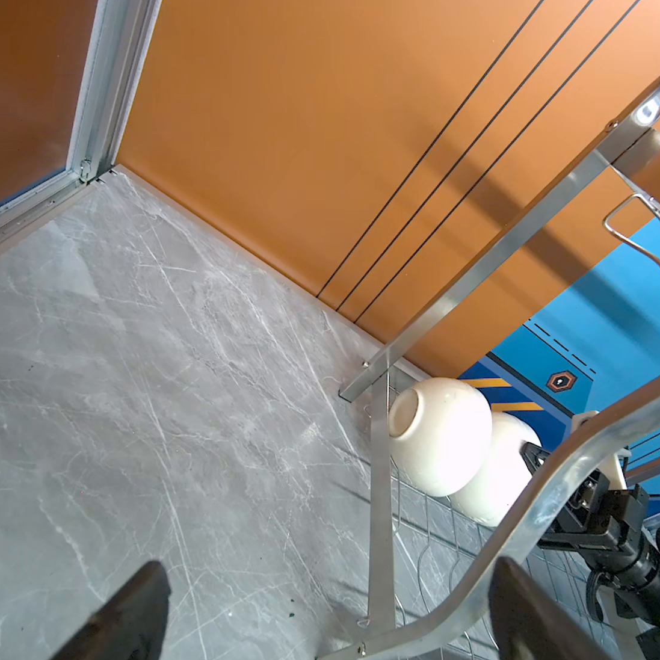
the cream-white bowl near (438, 416) forward distance from tips along the gripper's axis: 0.249 m.
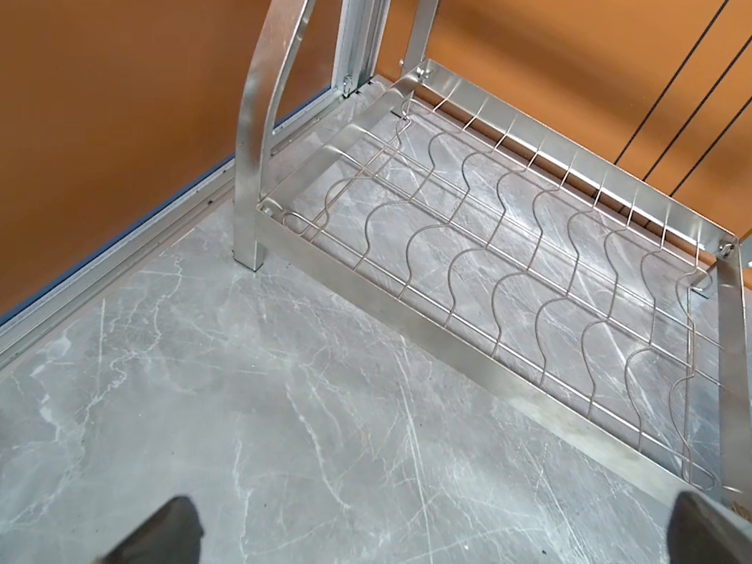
the steel dish rack near (483, 232) forward distance from tips along the gripper's axis: 0.368 m.
